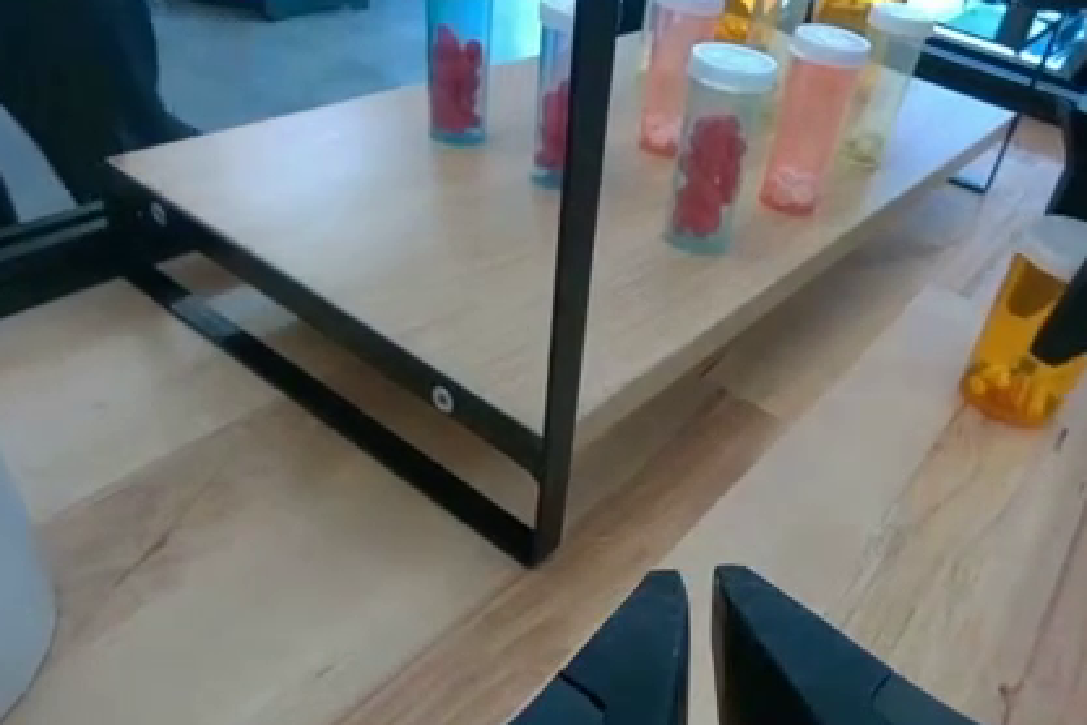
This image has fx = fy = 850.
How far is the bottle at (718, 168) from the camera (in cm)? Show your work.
Actual size ~ 6.2 cm
Edges: (707, 251), (736, 44)
Size in pixels = sqrt((736 - 707)**2 + (251 - 44)**2) = 209 px
Depth = focal length * actual size / size in pixels = 850 * 6.2 / 209 = 25.2 cm
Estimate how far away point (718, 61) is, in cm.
24.7
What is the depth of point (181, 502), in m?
0.226
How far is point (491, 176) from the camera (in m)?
0.302
